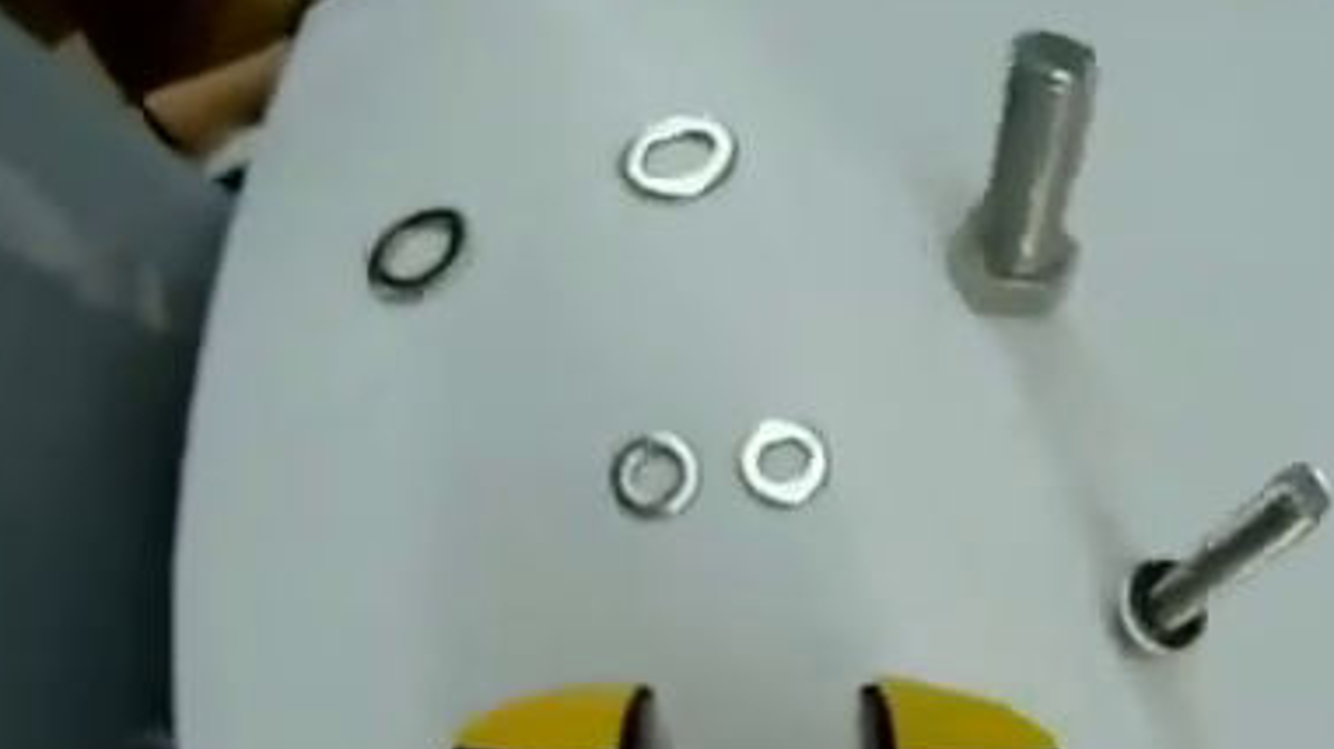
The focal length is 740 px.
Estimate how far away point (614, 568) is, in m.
0.148
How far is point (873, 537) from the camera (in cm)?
14.6
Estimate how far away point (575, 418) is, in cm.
17.0
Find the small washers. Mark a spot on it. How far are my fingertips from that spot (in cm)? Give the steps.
Where the fingertips would meet: pixel (751, 701), depth ≈ 12.5 cm
Small washers: pixel (659, 477), depth ≈ 15.9 cm
Forward = object depth - fingertip depth = 15.9 - 12.5 = 3.4 cm
Right of the fingertips ≈ -1.9 cm
Down from the fingertips ≈ -3.7 cm
Distance = √(forward² + right² + down²) = √(3.4² + (-1.9)² + (-3.7)²) = 5.4 cm
